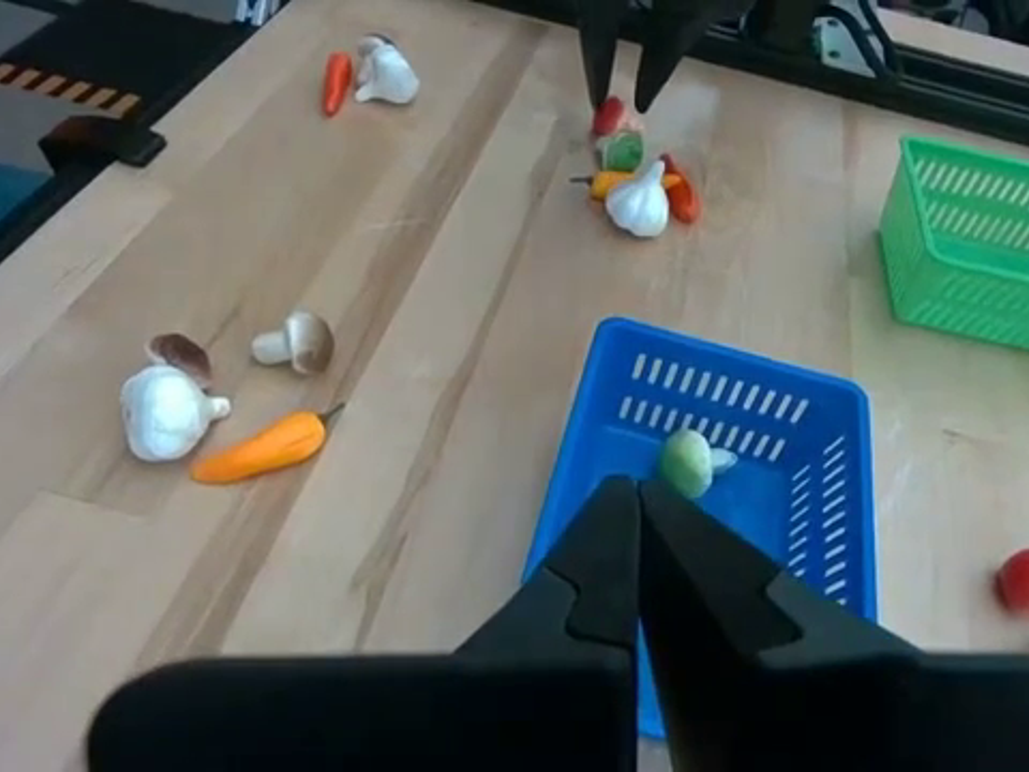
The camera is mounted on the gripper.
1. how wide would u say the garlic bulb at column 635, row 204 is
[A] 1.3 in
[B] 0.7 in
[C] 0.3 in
A
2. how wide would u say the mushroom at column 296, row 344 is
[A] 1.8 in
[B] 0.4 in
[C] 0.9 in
C
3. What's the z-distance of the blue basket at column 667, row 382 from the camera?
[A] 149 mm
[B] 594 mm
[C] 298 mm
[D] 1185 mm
C
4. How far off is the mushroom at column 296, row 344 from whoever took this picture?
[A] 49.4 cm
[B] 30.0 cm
B
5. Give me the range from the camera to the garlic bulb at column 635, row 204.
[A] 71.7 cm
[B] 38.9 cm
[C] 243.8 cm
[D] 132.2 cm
B
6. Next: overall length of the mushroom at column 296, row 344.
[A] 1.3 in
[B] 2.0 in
A
